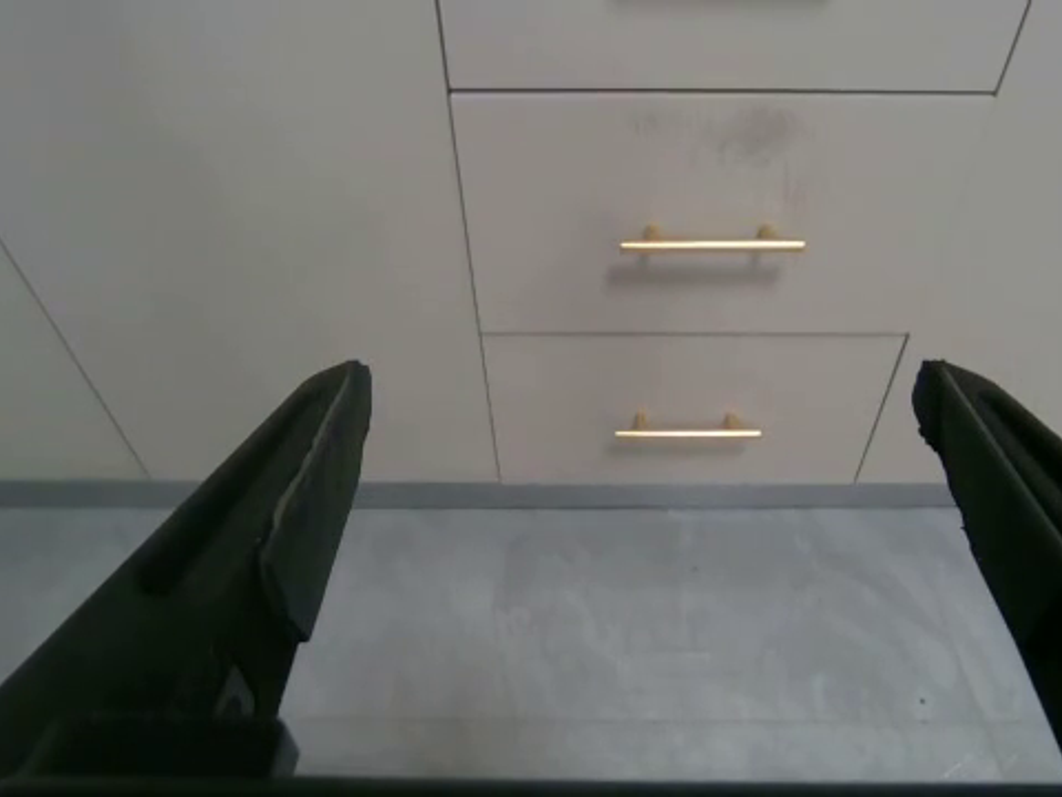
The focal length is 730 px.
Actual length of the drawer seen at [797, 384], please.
16.3in

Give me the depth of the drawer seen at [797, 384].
29.6in

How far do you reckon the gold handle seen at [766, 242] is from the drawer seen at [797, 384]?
7.7in

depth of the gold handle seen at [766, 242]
23.9in

